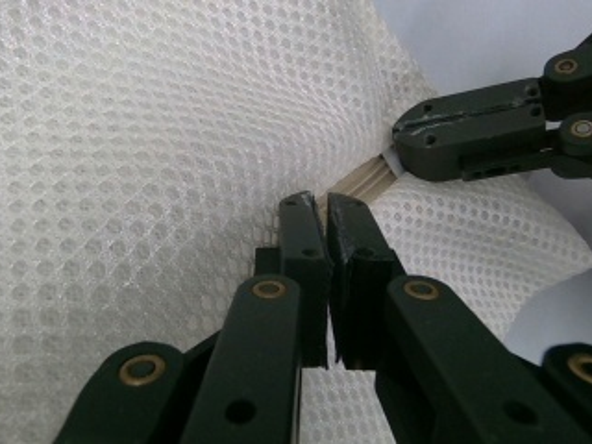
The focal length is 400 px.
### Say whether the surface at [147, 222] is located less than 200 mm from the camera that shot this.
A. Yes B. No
A

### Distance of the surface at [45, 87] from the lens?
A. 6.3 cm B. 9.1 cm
B

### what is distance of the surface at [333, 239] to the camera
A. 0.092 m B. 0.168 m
A

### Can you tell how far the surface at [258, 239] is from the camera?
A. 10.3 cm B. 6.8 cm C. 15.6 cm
A

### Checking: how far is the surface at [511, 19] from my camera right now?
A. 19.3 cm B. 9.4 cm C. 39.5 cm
A

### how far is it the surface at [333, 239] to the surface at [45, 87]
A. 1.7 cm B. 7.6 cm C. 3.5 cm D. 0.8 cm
B

